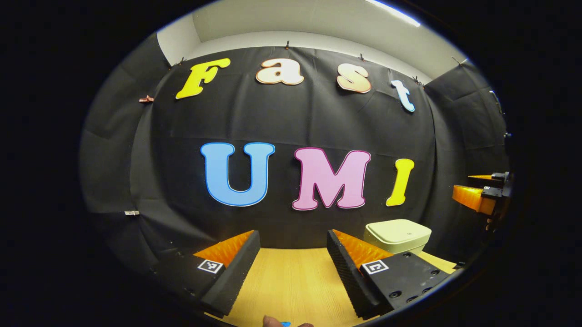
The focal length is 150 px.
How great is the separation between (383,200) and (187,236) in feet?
3.537

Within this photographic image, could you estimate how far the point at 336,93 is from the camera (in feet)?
1.947

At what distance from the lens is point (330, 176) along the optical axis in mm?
602

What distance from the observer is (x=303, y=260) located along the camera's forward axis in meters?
0.583

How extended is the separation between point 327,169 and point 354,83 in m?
0.545

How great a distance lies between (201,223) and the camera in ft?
1.960

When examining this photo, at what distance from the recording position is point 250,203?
1.941ft

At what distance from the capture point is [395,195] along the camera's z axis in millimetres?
607

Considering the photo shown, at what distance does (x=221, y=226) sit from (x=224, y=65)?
100.8 centimetres

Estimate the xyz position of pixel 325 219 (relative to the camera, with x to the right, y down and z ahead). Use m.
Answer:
(0.156, 0.276, 0.635)

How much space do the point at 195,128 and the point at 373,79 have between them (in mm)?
1006

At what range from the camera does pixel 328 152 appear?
1.954 ft

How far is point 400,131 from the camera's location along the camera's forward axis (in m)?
0.603

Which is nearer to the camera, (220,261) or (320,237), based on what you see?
(220,261)

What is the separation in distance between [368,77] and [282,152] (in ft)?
2.312

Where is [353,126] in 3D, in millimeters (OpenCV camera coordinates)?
(273, -216, 594)

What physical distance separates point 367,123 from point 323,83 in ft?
1.001

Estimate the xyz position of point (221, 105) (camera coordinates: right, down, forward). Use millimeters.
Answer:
(-336, -336, 574)

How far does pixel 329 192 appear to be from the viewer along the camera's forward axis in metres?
0.605

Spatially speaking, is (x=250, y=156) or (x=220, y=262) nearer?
(x=220, y=262)

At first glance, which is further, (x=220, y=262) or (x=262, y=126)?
(x=262, y=126)
